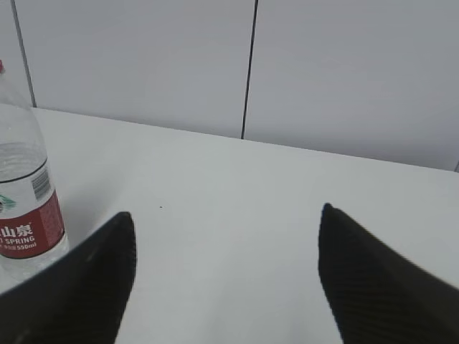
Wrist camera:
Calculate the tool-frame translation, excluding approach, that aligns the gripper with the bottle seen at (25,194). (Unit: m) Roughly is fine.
0.17 metres to the left, 0.08 metres down
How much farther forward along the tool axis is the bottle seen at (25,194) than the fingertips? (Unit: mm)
about 166 millimetres
